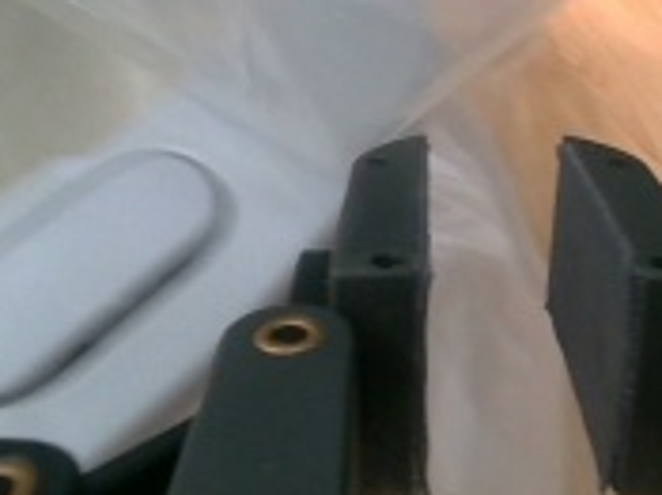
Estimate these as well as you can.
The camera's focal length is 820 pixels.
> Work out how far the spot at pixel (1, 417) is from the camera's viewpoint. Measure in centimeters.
9.7 centimetres
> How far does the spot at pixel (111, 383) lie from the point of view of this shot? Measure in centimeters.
9.9 centimetres
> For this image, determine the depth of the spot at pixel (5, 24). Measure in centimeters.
26.0 centimetres
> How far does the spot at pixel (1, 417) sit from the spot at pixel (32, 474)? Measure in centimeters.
3.6 centimetres
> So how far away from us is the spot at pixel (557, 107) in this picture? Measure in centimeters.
47.7 centimetres
